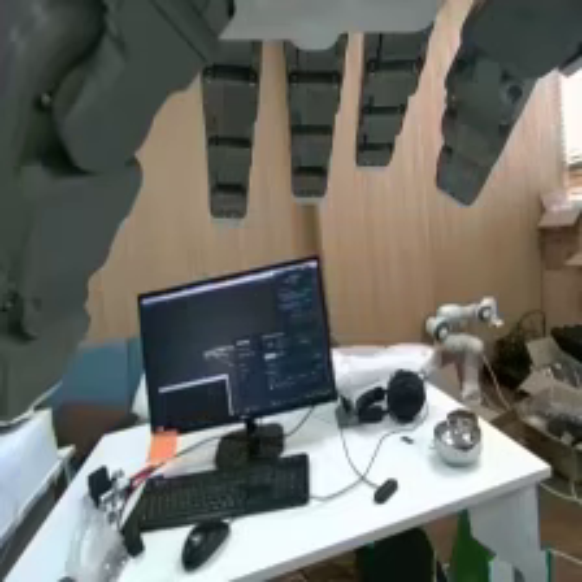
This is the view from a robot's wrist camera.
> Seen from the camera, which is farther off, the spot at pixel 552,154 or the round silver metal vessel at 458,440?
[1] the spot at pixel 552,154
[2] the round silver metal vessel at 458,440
[1]
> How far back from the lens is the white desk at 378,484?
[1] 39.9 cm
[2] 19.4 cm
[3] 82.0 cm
[3]
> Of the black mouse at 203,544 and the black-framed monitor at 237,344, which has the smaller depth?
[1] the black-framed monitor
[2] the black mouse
[2]
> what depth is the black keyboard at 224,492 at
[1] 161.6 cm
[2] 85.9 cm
[2]
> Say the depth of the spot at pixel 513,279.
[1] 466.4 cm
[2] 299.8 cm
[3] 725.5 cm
[2]
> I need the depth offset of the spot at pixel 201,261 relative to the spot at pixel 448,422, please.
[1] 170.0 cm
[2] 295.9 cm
[1]
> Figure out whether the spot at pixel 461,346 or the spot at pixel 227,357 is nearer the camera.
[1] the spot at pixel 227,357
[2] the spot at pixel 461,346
[1]
